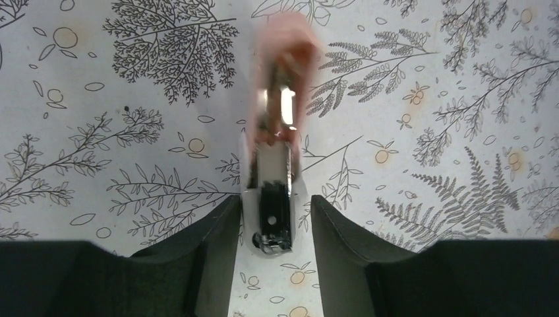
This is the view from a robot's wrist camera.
Out of the surface at (204,132) and the surface at (462,179), closest to the camera is the surface at (204,132).
The estimated depth of the surface at (544,76) from the camera is 194 mm.
The image puts the surface at (205,173) at a depth of 147 mm.
The depth of the surface at (384,181) exceeds that of the surface at (301,93) by 30 mm.
The range from the camera to the surface at (330,26) is 152 mm.
